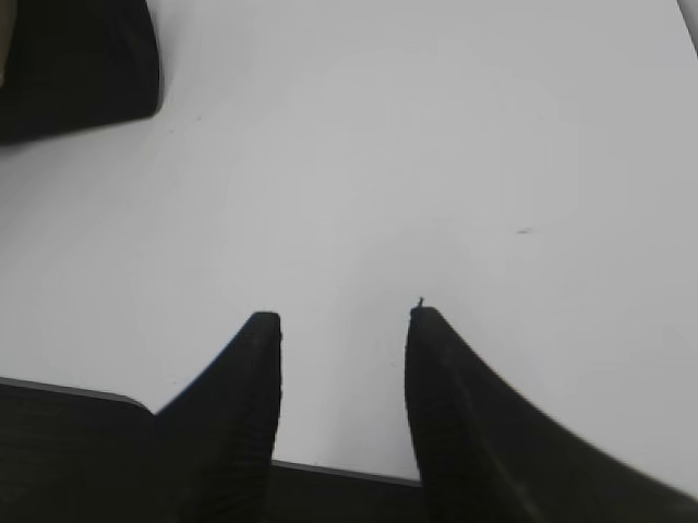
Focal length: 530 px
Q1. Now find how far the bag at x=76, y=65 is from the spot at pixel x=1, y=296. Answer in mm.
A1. around 175 millimetres

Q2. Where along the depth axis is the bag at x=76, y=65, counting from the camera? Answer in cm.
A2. around 40.1 centimetres

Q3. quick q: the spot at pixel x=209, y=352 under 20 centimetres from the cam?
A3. nope

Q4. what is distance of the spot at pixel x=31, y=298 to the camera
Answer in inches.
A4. around 14.0 inches

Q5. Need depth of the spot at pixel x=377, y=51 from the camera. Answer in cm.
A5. around 48.0 centimetres

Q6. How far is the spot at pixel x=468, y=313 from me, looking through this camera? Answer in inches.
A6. around 13.7 inches

